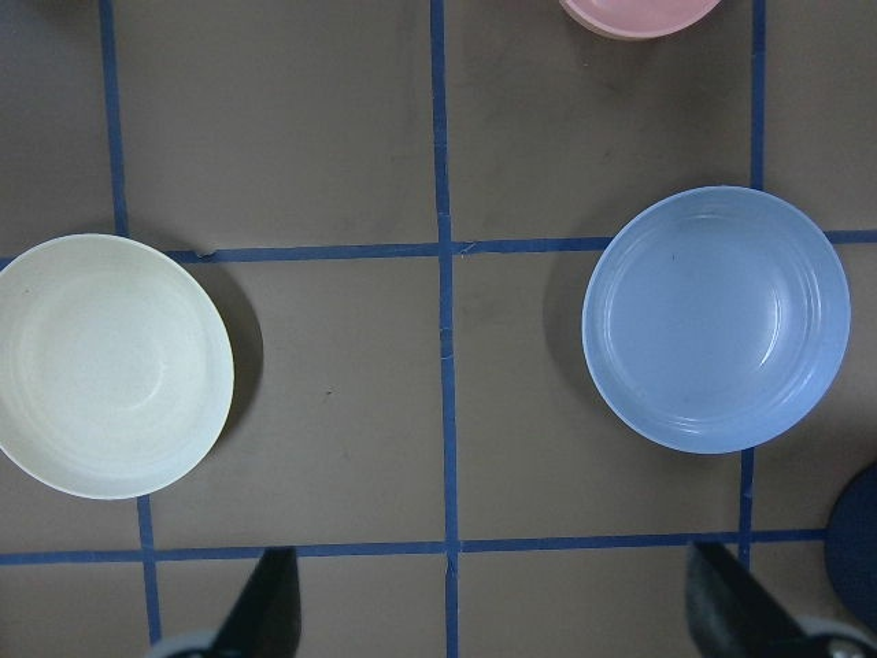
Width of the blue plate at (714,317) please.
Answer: The blue plate at (714,317) is roughly 19.9cm across.
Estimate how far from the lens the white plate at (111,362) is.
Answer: The white plate at (111,362) appears at a camera distance of 49.5cm.
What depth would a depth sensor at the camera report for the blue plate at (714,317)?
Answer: Along the camera's viewing axis, the blue plate at (714,317) is 49.3cm out.
